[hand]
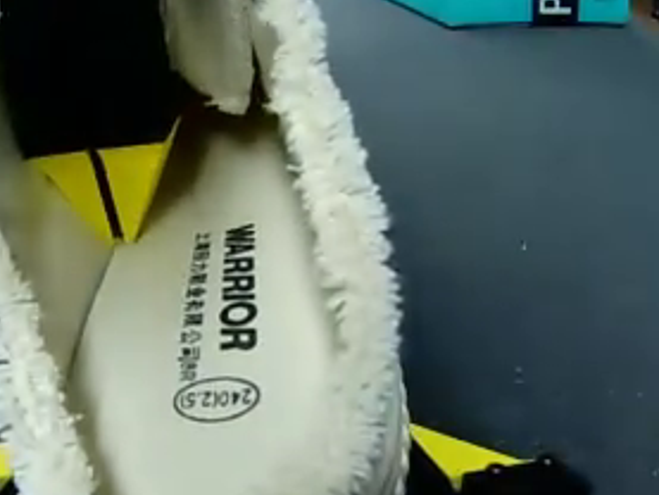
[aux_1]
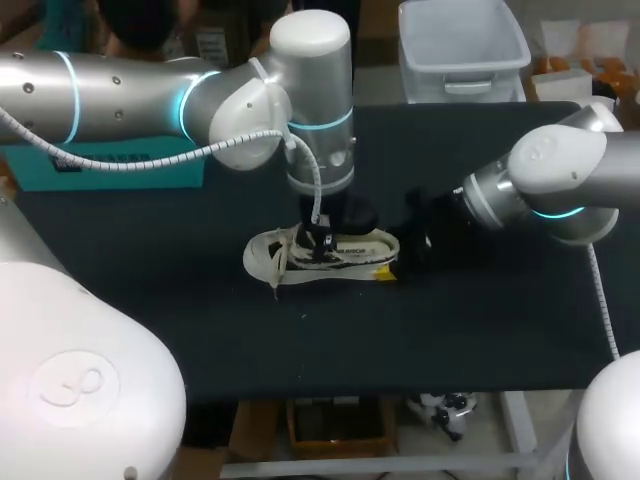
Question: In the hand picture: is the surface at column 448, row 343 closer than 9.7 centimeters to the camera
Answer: No

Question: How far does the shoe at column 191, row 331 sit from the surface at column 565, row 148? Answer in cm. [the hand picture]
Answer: Approximately 20.3 centimeters

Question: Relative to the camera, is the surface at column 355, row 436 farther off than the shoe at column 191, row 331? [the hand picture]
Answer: No

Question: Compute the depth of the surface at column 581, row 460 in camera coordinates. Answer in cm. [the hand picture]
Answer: Approximately 10.7 centimeters

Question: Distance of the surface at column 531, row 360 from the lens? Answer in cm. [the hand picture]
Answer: Approximately 13.3 centimeters

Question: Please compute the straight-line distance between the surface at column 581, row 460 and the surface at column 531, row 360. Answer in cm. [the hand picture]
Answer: Approximately 3.4 centimeters

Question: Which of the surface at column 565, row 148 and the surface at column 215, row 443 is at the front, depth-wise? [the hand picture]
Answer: The surface at column 215, row 443

